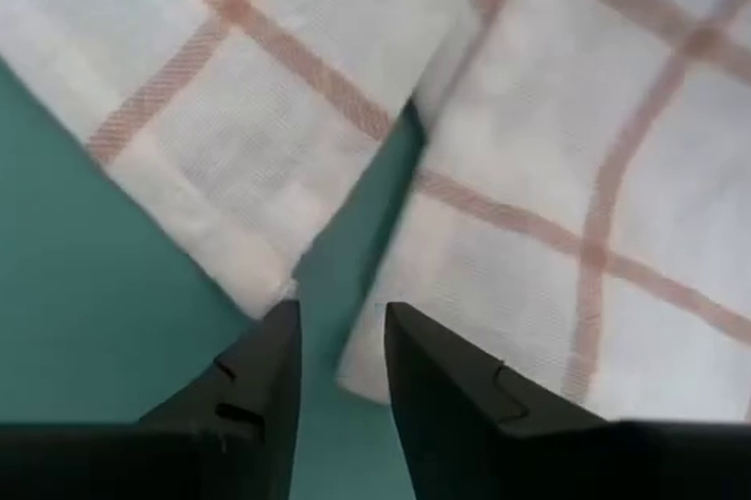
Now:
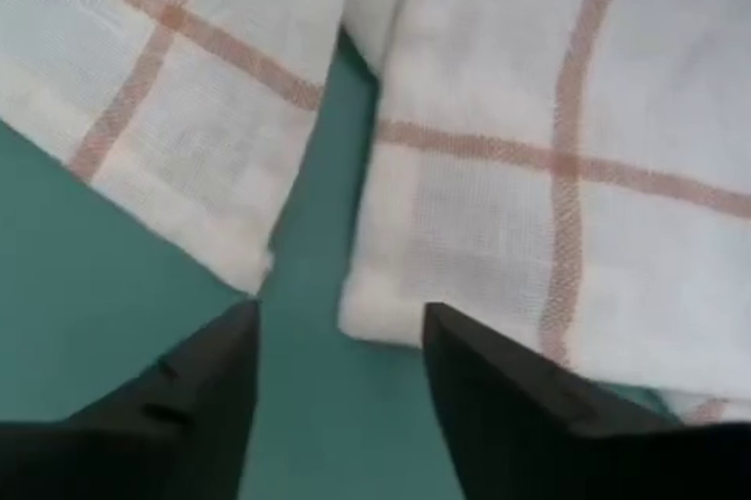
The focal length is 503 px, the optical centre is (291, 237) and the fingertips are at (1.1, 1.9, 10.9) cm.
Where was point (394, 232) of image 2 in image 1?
[416, 287]
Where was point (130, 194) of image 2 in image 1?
[150, 189]
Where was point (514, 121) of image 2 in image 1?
[553, 201]
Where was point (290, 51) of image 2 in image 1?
[367, 73]
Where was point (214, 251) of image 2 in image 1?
[232, 269]
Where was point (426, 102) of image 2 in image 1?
[472, 163]
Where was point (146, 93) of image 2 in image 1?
[187, 82]
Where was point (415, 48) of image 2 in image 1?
[473, 106]
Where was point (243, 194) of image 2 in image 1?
[279, 212]
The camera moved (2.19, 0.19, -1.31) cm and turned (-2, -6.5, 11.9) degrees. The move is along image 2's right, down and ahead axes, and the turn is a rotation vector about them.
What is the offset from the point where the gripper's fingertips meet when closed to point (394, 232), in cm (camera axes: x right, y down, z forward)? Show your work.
In image 1: (416, 287)
Lens distortion: small
With the camera's turn undone = (416, 287) rotated by (2, 6.5, -11.9) degrees = (484, 237)
Shift in x = 484 − 394 = 90 px
Pixels from centre = 484 − 291 = 193 px
Depth = (focal length × move right − pixels from centre × move ahead) ÷ shift = (503 × 2.19 − 193 × (-1.31)) ÷ 90 = (1101.57 − (-252.83)) ÷ 90 = 1354.4 ÷ 90 = 15.0 cm
Right of the camera = (x − centre x) × depth ÷ focal length = (394 − 291) × 15.0 ÷ 503 = 3.1 cm
Down from the camera = (y − centre y) × depth ÷ focal length = (232 − 237) × 15.0 ÷ 503 = -0.1 cm
From the fingertips = (right, down, depth) − fingertips = (3.1, -0.1, 15.0) − (1.1, 1.9, 10.9) = (2.0, -2.0, 4.1) cm
If I closed now, would that point be between the fingertips? no
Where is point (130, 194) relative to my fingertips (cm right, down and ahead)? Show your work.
In image 1: (150, 189)
Lens distortion: small
With the camera's turn undone = (150, 189) rotated by (2, 6.5, -11.9) degrees = (201, 196)
Shift in x = 201 − 130 = 71 px
Pixels from centre = 201 − 291 = -90 px
Depth = (focal length × move right − pixels from centre × move ahead) ÷ shift = (503 × 2.19 − (-90) × (-1.31)) ÷ 71 = (1101.57 − 117.9) ÷ 71 = 983.67 ÷ 71 = 13.9 cm
Right of the camera = (x − centre x) × depth ÷ focal length = (130 − 291) × 13.9 ÷ 503 = -4.4 cm
Down from the camera = (y − centre y) × depth ÷ focal length = (194 − 237) × 13.9 ÷ 503 = -1.2 cm
From the fingertips = (right, down, depth) − fingertips = (-4.4, -1.2, 13.9) − (1.1, 1.9, 10.9) = (-5.5, -3.1, 3.0) cm
If I closed now, would that point be between the fingertips? no
